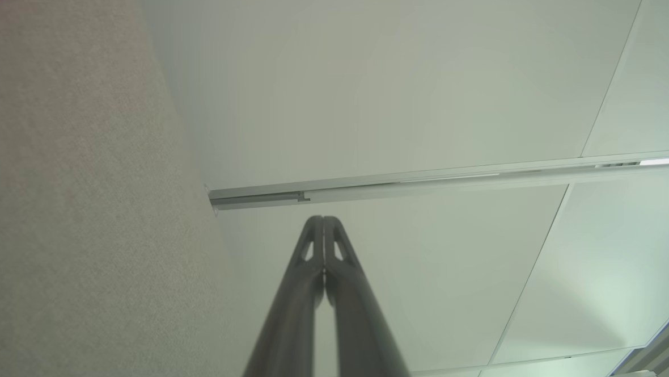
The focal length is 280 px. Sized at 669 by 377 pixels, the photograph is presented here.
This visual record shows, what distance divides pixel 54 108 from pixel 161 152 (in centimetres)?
12.1

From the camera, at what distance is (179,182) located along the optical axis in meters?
0.314

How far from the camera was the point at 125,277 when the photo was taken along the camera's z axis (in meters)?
0.206

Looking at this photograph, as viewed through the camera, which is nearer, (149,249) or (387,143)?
(149,249)

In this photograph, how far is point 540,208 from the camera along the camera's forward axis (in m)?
0.841

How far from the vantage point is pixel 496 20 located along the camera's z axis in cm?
57.3

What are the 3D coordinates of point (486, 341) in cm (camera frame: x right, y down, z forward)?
(66.1, 66.4, 116.5)

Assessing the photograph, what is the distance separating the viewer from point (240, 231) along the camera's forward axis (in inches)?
30.61

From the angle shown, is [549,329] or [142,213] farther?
[549,329]

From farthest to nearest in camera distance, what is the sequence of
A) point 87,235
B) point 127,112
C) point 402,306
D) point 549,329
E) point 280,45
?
point 549,329 → point 402,306 → point 280,45 → point 127,112 → point 87,235

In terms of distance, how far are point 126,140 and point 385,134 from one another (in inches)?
21.42

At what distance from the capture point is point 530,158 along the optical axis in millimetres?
747

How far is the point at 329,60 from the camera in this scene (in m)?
0.583

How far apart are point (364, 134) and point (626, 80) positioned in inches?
25.46

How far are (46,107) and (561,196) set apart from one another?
108.8cm

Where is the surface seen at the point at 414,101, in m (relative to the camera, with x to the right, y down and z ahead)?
(0.182, -0.197, 0.643)

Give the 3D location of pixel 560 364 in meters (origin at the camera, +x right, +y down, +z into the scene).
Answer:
(1.110, 0.862, 1.281)

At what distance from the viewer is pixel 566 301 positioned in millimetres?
1082

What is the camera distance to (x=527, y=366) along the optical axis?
126.9cm

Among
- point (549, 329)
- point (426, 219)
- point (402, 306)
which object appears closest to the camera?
point (426, 219)

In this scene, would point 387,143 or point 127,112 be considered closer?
point 127,112

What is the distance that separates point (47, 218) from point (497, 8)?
0.745 metres

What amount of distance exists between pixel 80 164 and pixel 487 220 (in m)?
0.931
